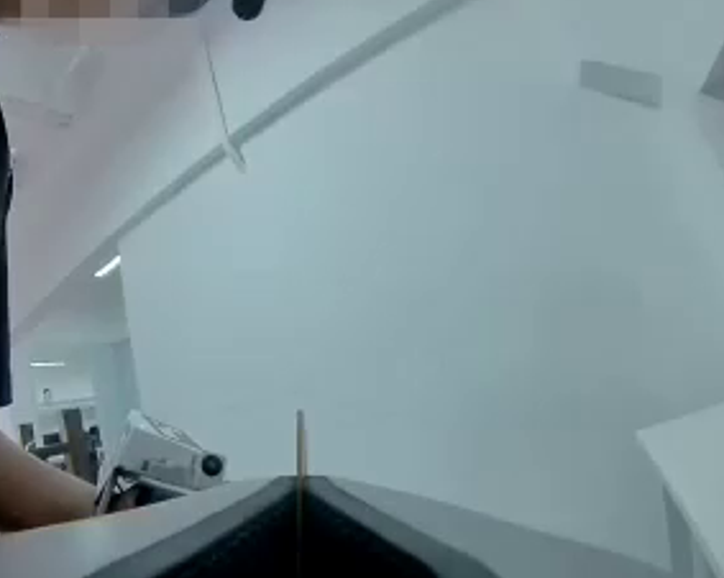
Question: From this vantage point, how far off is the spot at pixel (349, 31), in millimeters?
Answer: 1260mm from the camera.

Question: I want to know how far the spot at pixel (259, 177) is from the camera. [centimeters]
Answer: Close to 143.5cm.

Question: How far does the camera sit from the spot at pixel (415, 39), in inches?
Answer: Depth: 46.4in.

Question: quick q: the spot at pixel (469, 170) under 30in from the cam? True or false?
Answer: False.

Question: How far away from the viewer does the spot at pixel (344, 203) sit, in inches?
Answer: Roughly 50.9in from the viewpoint.

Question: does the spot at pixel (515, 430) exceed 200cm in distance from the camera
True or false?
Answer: False.

